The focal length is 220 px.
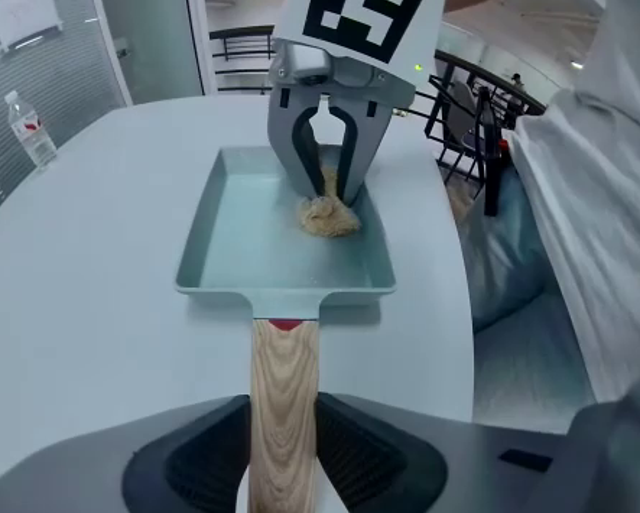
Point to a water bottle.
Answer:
(38, 133)

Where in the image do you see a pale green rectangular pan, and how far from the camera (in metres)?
(246, 223), 0.204 metres

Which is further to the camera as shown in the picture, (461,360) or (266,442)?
(461,360)

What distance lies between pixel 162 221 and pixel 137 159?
0.188 meters

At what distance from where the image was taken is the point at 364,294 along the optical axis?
15.1cm

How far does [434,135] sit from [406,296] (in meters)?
2.012

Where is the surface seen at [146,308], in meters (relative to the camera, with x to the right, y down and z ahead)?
(-0.142, 0.040, 0.140)

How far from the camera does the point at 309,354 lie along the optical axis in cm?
10.2

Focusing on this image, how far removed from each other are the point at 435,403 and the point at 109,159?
561 mm

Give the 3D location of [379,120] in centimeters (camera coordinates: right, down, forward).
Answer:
(4.8, -10.6, 16.1)

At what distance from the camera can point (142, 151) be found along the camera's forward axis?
286mm

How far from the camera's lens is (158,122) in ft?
1.182

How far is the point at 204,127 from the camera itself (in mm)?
338

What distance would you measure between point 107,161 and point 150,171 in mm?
142

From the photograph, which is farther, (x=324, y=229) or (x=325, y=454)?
(x=324, y=229)

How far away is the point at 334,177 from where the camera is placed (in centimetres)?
22.5

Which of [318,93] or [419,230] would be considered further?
[419,230]

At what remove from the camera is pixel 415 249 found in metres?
0.224

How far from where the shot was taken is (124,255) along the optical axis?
16.7cm
